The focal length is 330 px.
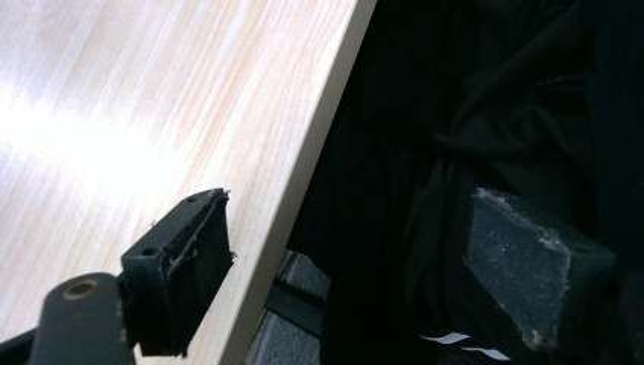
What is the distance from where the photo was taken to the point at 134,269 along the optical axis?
6.4 centimetres

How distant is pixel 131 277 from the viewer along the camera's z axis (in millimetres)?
64

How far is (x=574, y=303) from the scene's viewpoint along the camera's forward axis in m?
0.060

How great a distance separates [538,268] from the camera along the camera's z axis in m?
0.066

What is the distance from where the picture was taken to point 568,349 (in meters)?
0.062

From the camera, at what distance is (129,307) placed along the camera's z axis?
0.209 ft

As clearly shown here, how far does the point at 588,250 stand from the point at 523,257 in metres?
0.013

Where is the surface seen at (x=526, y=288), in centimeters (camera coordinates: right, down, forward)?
(4.3, 2.2, 7.0)

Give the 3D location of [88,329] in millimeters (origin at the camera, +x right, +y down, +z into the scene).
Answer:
(-36, 23, 51)

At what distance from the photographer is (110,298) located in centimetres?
5.7

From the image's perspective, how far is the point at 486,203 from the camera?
84mm

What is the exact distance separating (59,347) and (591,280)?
88 millimetres

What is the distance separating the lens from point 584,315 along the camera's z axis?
0.061 metres

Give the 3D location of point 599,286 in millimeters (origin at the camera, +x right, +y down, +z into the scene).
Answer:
(50, 19, 59)
